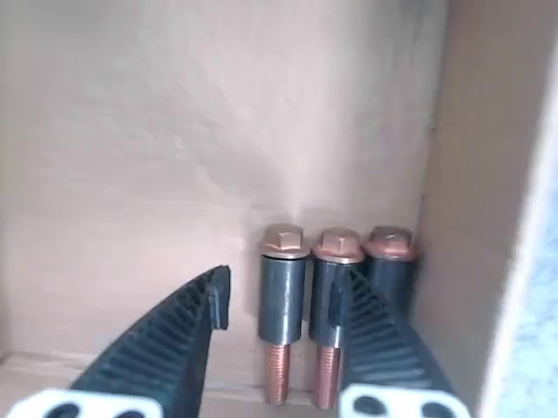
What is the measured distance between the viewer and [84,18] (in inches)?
6.27

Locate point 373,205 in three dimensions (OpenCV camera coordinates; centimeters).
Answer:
(3.6, -0.2, 16.1)

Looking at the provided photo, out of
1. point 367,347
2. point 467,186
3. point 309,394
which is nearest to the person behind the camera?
point 367,347

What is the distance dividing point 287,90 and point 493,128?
7.9cm

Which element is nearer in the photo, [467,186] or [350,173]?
[467,186]

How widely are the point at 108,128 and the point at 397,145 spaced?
0.393 feet

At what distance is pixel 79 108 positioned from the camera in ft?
0.55

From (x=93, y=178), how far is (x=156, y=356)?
11.0 cm

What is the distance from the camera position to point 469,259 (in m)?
0.12

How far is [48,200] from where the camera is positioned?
0.569ft

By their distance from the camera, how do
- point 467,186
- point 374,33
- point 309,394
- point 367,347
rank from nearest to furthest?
point 367,347 < point 467,186 < point 374,33 < point 309,394

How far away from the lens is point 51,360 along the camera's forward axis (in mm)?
183

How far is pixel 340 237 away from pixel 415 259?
0.100 ft

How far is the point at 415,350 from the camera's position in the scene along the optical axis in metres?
0.09

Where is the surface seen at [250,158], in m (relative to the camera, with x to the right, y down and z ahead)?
(-0.015, -0.021, 0.163)

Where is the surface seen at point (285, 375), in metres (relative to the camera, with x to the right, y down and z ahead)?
(0.000, 0.072, 0.171)

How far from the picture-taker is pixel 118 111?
0.542 ft

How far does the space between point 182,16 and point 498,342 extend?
154 millimetres

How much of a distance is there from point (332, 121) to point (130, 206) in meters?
0.09

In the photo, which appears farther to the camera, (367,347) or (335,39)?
(335,39)

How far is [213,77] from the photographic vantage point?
159 millimetres

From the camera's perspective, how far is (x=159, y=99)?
163 millimetres

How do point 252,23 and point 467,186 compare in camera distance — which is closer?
point 467,186
